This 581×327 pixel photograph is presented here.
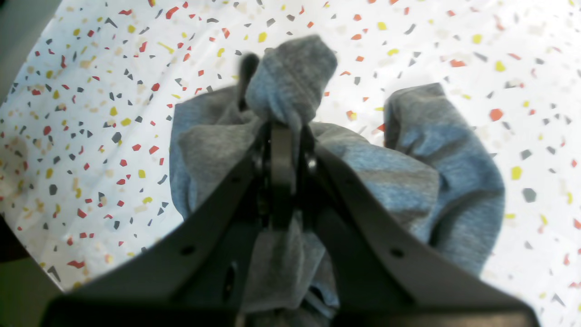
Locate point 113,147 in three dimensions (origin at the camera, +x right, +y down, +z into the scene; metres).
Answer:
(-0.230, -0.021, 0.320)

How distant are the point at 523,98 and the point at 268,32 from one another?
10.91 inches

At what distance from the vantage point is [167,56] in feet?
1.054

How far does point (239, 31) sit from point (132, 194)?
0.796ft

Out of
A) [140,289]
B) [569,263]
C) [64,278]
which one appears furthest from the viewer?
[64,278]

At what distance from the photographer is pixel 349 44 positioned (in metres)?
0.277

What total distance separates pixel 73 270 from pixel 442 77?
0.482m

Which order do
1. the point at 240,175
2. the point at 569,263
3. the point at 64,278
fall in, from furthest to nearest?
the point at 64,278 → the point at 569,263 → the point at 240,175

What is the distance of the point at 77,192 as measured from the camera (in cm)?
32.2

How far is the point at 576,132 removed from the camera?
9.15 inches

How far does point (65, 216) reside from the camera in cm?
31.9

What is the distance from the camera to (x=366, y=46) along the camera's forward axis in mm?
274

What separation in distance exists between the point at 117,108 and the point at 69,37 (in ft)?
0.466

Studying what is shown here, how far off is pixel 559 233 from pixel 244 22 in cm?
39.6

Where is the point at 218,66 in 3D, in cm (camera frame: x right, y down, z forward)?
(-9.0, -12.0, 30.6)

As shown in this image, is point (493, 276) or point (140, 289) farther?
point (493, 276)

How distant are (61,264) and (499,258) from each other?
1.612 ft

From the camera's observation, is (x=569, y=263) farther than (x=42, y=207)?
No

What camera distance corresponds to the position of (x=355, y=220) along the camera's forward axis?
6.7cm

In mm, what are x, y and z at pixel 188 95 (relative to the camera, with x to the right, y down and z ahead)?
(-127, -85, 310)

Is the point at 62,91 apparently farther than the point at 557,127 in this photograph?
Yes

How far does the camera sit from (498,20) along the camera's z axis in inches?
10.06

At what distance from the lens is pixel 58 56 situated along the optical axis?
0.349 metres
